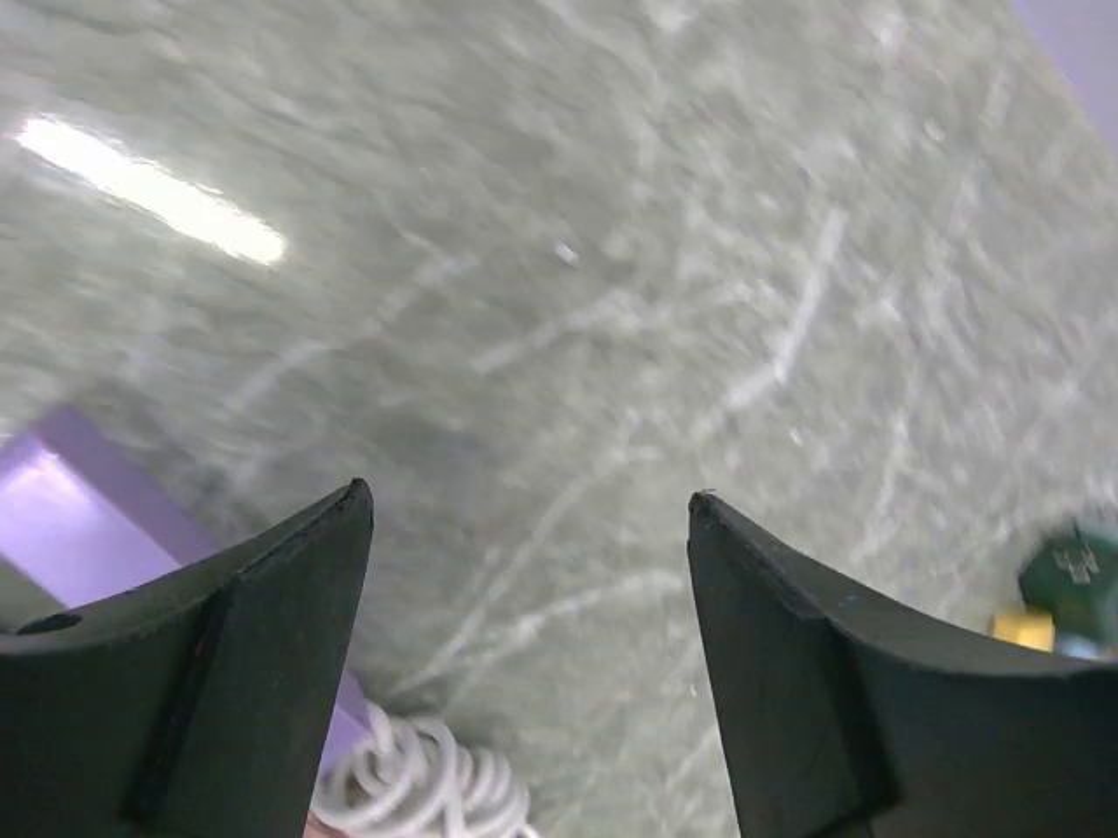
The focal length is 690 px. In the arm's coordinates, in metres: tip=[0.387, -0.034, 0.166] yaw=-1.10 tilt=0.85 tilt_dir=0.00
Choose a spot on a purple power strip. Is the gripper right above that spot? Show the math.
Purple power strip: pixel (91, 531)
Where the gripper would land: (373, 415)
Gap right in the picture ~ -0.096 m
Gap up in the picture ~ -0.025 m
Picture right, in the arm's axes = (cos(yaw), sin(yaw)) = (cos(-1.10), sin(-1.10)) = (0.454, -0.891)
Picture up, in the arm's axes = (-sin(yaw), cos(yaw)) = (0.891, 0.454)
Move = gap right * picture right + gap up * picture up = -0.096 * (0.454, -0.891) + (-0.025) * (0.891, 0.454) = (-0.066, 0.074) m
Goal = tip + move = (0.387, -0.034) + (-0.066, 0.074) = (0.321, 0.040) m
Length of the move = sqrt((-0.066)**2 + 0.074**2) = 0.099 m
Lined up (within 0.02 m)? 0.099 >= 0.02, so no
